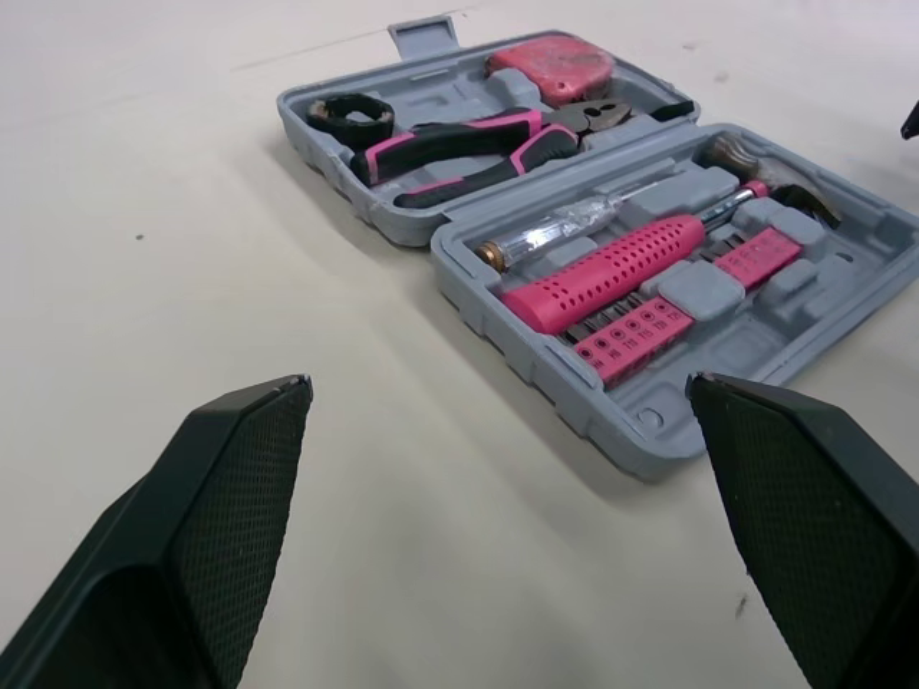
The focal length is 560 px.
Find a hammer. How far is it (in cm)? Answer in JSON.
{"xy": [725, 151], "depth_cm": 27.7}
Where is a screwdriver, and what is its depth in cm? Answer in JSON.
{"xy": [556, 300], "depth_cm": 19.2}
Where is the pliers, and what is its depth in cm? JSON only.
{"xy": [534, 137], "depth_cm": 26.5}
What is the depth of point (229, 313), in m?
0.195
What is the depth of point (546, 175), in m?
0.247
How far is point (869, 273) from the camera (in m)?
0.226
